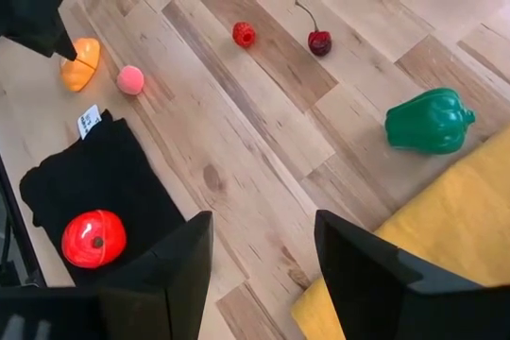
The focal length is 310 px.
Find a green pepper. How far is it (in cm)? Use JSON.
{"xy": [427, 123], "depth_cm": 21.8}
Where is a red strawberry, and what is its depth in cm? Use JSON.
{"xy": [245, 34], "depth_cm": 31.3}
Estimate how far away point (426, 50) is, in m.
0.263
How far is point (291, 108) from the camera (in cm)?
29.8
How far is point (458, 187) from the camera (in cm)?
23.0
